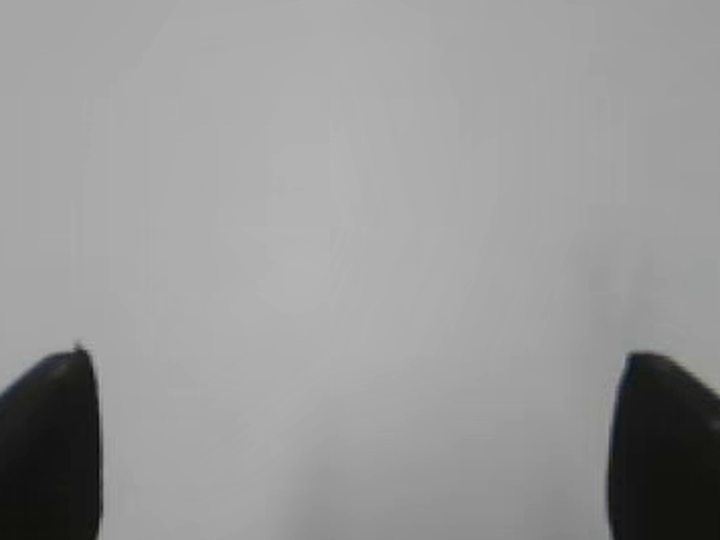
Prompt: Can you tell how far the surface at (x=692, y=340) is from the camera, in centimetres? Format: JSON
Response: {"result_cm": 31.5}

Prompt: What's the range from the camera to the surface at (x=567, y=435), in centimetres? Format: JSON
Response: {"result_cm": 31.1}

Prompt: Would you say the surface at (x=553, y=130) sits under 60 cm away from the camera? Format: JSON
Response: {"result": true}

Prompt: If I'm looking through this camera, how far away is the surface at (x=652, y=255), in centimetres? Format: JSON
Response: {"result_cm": 32.1}

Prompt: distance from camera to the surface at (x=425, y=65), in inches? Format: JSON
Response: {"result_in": 13.2}

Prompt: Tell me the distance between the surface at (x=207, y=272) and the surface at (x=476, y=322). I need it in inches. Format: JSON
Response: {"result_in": 3.4}

